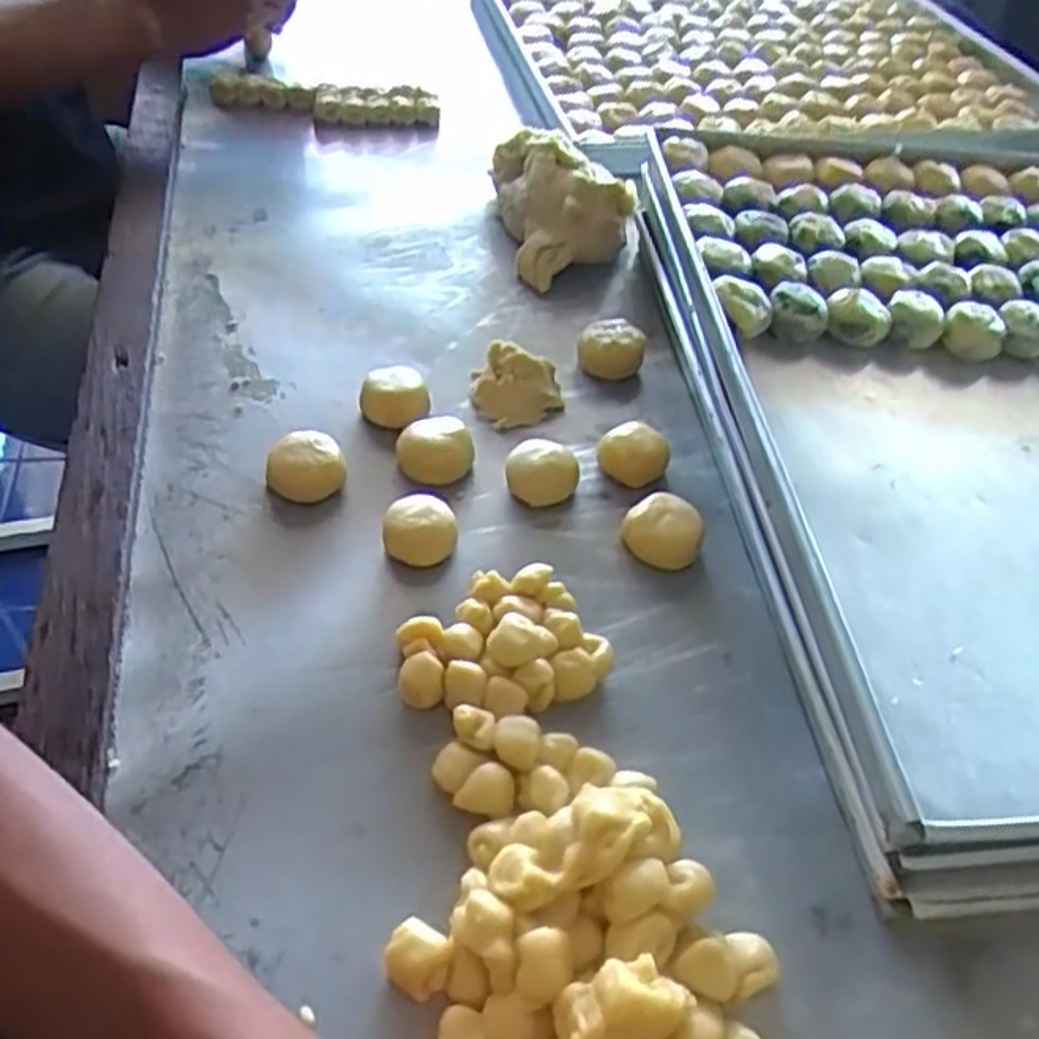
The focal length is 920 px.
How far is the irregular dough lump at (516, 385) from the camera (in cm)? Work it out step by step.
Opposite edges: (469, 387), (560, 387)
Real size ≈ 5.3 cm
Size in the image = 560 − 469 = 91 px
Depth = focal length × real size / size in the image = 920 × 5.3 / 91 = 53.6 cm
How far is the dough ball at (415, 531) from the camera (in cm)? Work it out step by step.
Opposite edges: (381, 532), (458, 532)
Real size ≈ 3.9 cm
Size in the image = 458 − 381 = 77 px
Depth = focal length × real size / size in the image = 920 × 3.9 / 77 = 46.6 cm
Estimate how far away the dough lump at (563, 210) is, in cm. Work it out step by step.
Opposite edges: (543, 129), (543, 293)
Real size ≈ 11.7 cm
Size in the image = 293 − 129 = 164 px
Depth = focal length × real size / size in the image = 920 × 11.7 / 164 = 65.6 cm
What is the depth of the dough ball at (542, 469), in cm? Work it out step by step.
Opposite edges: (505, 473), (579, 473)
Real size ≈ 4.1 cm
Size in the image = 579 − 505 = 74 px
Depth = focal length × real size / size in the image = 920 × 4.1 / 74 = 51.0 cm
